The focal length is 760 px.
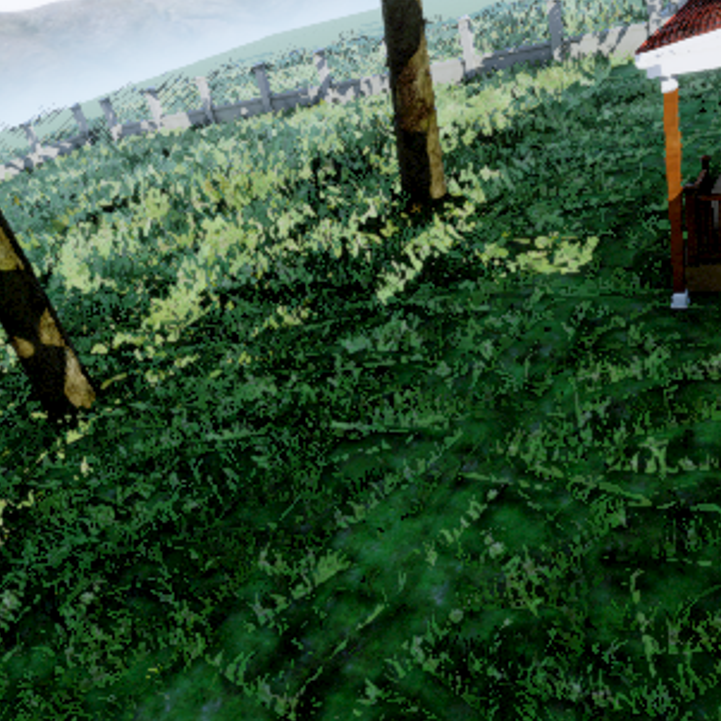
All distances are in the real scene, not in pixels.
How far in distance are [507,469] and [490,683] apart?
8.69ft

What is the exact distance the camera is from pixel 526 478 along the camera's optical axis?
7589 millimetres

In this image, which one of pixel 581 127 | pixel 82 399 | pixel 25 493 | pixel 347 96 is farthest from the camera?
pixel 347 96

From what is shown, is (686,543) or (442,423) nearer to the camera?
(686,543)

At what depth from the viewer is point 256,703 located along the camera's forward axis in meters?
5.92

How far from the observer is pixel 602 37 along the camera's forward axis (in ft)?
85.7

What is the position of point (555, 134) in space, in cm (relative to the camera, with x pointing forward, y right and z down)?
(1916, 480, -554)

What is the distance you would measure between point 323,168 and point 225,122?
16.8 metres

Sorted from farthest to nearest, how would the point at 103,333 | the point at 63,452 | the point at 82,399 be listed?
the point at 103,333
the point at 82,399
the point at 63,452

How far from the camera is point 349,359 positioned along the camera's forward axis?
1096 centimetres

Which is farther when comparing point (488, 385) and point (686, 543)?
point (488, 385)

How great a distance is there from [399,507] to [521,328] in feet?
12.7

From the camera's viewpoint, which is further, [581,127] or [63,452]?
[581,127]

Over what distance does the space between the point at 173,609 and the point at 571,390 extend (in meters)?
4.96

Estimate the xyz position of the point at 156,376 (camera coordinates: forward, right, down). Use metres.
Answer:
(12.16, -3.25, 0.26)

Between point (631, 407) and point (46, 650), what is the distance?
250 inches

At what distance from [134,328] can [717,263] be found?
9.94m

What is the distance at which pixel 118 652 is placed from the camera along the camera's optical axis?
681 centimetres

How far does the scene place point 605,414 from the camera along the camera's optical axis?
823 centimetres

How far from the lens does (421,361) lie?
10.4 metres

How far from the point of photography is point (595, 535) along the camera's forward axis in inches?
259

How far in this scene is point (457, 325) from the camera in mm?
11061

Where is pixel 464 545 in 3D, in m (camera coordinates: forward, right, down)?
(6.95, 0.95, 1.71)
